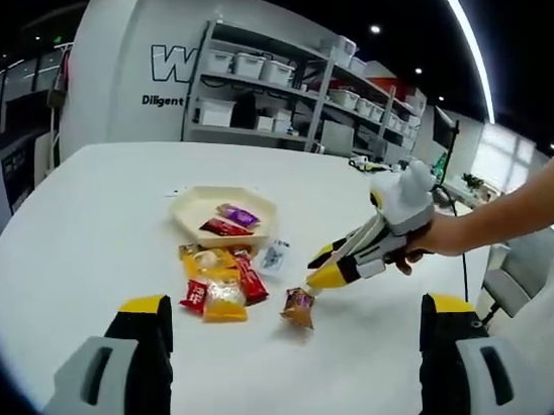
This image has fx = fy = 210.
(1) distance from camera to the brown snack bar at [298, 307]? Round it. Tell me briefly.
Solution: Maybe 23 cm.
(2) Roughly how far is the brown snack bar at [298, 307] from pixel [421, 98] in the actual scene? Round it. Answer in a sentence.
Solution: I get 562 cm.
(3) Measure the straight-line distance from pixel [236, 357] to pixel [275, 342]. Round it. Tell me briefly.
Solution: ~5 cm
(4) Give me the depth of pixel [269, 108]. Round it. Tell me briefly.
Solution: Looks like 262 cm.
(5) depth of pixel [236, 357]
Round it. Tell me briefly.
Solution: Around 18 cm.
